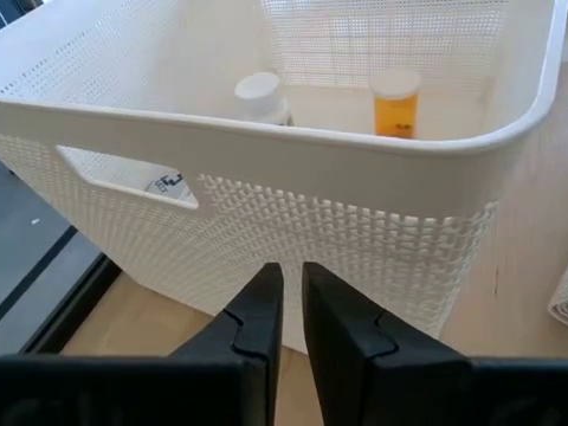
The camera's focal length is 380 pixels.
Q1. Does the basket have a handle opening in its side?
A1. Yes, it does

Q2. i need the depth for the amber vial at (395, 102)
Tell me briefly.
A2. 364 millimeters, roughly.

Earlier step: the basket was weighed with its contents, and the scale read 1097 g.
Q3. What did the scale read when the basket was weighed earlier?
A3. 1097 g

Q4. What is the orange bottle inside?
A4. a white plastic basket

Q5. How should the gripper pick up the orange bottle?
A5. Reach in from above and grip it gently

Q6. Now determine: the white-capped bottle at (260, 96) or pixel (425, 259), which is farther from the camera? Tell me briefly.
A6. I'd go with the white-capped bottle at (260, 96).

